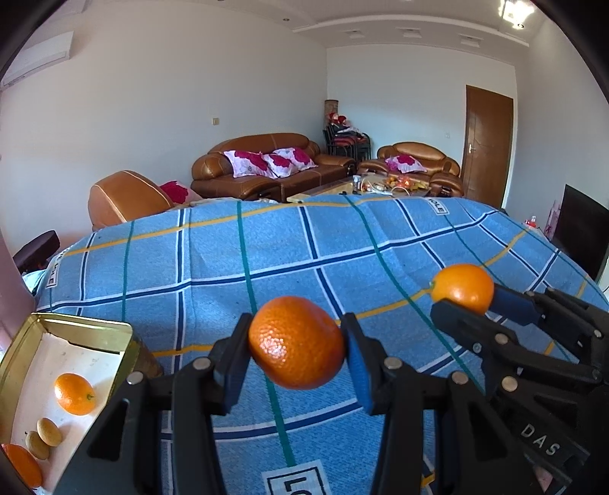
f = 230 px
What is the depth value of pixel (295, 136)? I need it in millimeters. 3045mm, roughly.
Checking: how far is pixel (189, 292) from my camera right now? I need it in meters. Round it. The depth is 0.23m.
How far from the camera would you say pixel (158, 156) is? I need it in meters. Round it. Somewhere near 1.90m.
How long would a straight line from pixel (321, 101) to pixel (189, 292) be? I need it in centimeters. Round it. That's roughly 448cm.
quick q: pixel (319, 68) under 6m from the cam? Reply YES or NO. YES
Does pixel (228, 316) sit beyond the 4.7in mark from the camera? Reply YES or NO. YES
